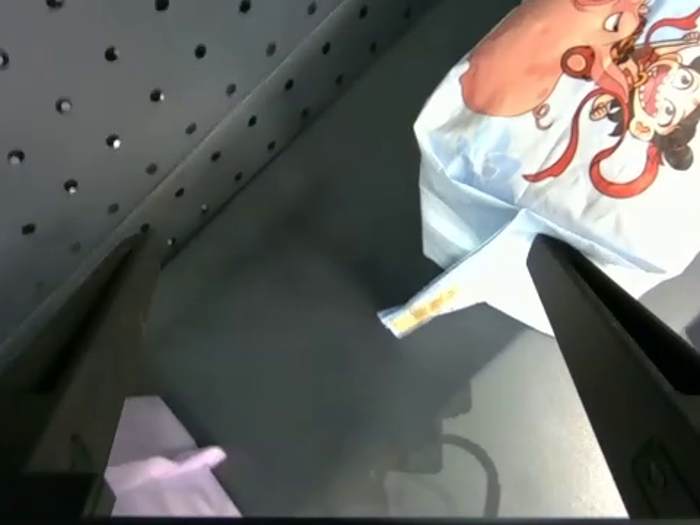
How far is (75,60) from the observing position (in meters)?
0.157

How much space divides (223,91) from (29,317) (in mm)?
142

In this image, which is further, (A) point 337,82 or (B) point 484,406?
(A) point 337,82

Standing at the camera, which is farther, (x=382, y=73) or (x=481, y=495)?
(x=382, y=73)

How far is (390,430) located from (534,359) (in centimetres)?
6.9

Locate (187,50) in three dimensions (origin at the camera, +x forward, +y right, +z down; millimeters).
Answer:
(183, -64, -83)

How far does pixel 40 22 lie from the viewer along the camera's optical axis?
0.470 ft

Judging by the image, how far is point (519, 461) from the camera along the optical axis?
0.655 feet

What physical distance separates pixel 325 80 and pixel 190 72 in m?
0.077

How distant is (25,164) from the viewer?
0.552 feet

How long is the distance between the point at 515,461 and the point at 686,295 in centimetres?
9.7

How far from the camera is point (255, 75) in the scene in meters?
0.212

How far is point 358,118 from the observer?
0.844 ft

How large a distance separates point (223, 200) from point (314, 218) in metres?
0.050

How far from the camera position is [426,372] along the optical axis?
21.8 cm

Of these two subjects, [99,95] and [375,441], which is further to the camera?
[375,441]

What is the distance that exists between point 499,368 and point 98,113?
194 millimetres

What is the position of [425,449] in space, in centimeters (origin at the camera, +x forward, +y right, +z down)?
(20.8, 3.1, 8.1)

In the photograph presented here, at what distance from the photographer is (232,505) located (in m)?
0.212

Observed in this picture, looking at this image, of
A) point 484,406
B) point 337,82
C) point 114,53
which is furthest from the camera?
point 337,82

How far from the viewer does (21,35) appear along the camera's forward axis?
142 millimetres

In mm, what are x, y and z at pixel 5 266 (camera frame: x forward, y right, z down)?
(190, -147, 1)

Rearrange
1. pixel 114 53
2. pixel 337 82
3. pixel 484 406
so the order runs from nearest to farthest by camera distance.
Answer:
pixel 114 53 < pixel 484 406 < pixel 337 82
